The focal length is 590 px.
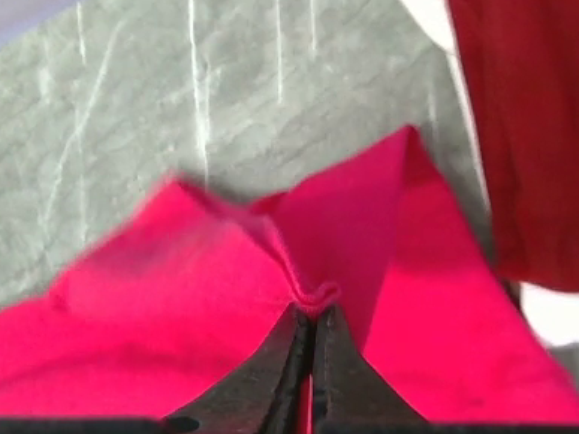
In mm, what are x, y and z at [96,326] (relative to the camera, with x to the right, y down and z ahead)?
(-99, 57, 309)

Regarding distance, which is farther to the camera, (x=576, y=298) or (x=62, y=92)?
(x=62, y=92)

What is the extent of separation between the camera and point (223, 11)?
0.28 m

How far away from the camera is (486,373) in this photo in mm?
235

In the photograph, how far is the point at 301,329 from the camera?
12.2 centimetres

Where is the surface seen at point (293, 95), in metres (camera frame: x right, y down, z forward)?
(0.002, -0.055, 0.272)

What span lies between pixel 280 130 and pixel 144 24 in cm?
9.0

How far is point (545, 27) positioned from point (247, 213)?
0.494ft

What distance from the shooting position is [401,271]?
0.815 ft

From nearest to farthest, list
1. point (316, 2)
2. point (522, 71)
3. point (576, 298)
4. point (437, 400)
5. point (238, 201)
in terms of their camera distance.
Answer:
point (522, 71), point (576, 298), point (437, 400), point (316, 2), point (238, 201)

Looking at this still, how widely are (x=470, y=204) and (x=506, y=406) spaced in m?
0.09

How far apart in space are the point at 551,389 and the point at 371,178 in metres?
0.11

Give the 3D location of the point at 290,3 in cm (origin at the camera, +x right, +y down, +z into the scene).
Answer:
(0.1, -9.6, 27.0)

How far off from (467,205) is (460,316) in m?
0.05

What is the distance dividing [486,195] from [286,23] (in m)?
0.12

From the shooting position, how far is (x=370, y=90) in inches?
10.19

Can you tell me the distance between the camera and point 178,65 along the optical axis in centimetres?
29.4

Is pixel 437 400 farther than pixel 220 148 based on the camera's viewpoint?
No

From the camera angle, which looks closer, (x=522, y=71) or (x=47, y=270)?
(x=522, y=71)

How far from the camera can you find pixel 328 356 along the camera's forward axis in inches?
4.11

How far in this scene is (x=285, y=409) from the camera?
0.08m

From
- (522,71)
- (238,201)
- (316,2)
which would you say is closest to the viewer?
(522,71)

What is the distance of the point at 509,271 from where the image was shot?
0.708ft
